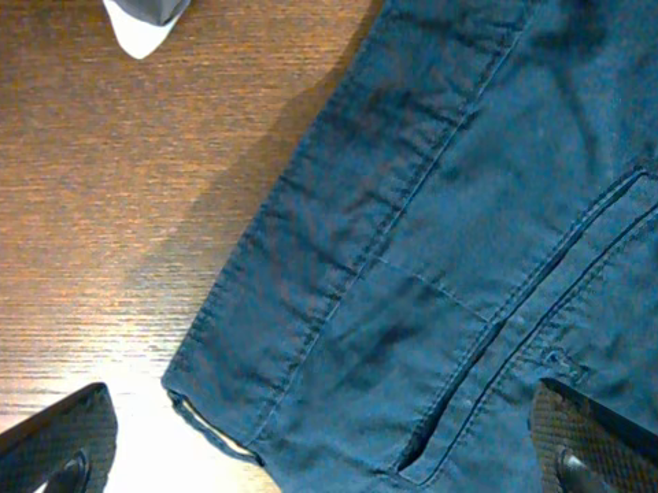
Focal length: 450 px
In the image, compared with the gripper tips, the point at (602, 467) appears lower.
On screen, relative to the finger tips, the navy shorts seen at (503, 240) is higher.
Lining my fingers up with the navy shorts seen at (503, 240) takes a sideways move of 2.5 in to the right.
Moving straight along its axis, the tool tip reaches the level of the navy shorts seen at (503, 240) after 2.9 in.
